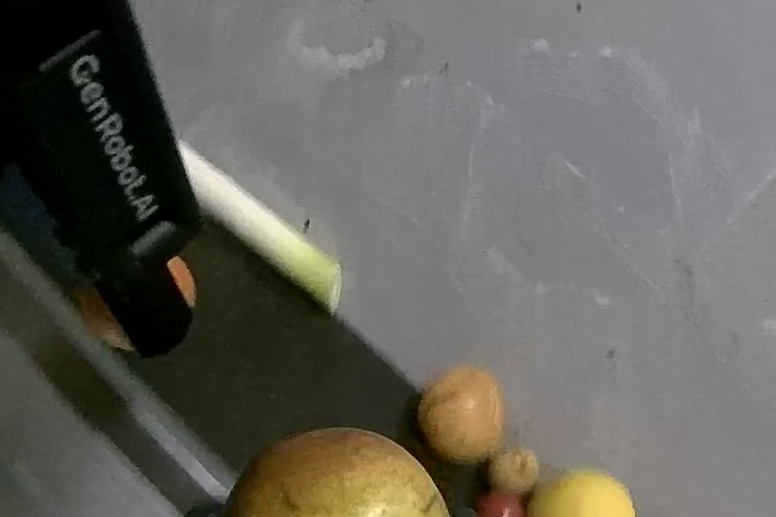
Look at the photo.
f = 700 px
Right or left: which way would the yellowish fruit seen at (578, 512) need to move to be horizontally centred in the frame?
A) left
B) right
A)
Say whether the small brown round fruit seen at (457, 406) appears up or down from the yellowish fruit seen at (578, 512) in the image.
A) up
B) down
A)
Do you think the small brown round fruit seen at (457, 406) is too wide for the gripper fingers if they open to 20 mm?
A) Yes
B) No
A)
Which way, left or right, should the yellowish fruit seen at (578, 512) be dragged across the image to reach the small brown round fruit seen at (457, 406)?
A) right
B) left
B)
